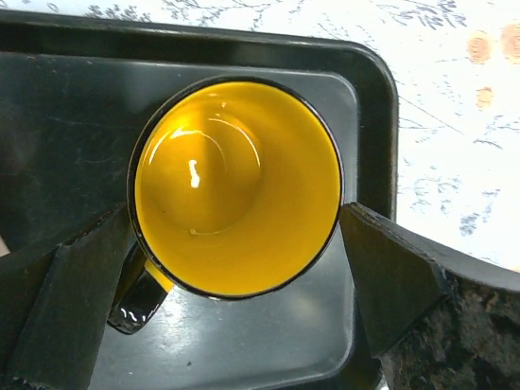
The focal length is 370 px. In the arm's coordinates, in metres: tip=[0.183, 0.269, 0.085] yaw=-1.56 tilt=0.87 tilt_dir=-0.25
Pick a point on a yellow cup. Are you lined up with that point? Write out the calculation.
Yellow cup: pixel (238, 186)
Spot straight below the gripper: (213, 200)
Error right in the image ≈ 0.013 m
Error up in the image ≈ 0.006 m
Image right, in the arm's axes = (cos(yaw), sin(yaw)) = (cos(-1.56), sin(-1.56)) = (0.011, -1.000)
Image up, in the arm's axes = (-sin(yaw), cos(yaw)) = (1.000, 0.011)
Move = error right × image right + error up × image up = 0.013 × (0.011, -1.000) + 0.006 × (1.000, 0.011) = (0.006, -0.013) m
Target = tip + move = (0.183, 0.269) + (0.006, -0.013) = (0.189, 0.256) m
Distance to move = √(0.006² + (-0.013)²) = 0.014 m
Lined up (within 0.02 m)? 0.014 < 0.02, so yes
